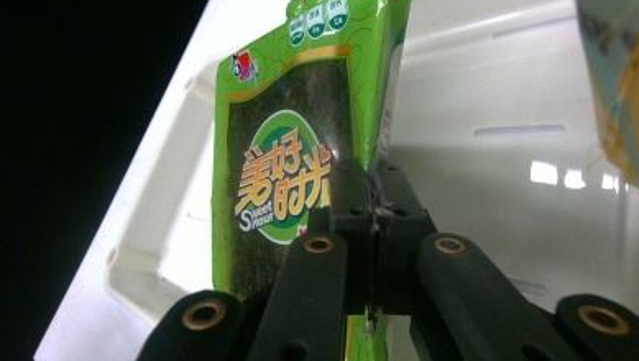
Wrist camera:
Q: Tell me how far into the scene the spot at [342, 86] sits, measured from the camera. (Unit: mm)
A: 117 millimetres
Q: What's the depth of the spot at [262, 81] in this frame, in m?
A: 0.167 metres
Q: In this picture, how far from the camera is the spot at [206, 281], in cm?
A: 25.6 centimetres
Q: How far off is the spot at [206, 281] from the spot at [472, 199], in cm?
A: 18.9 centimetres
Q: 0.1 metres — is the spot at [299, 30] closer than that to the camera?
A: No
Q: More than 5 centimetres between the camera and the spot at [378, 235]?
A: Yes
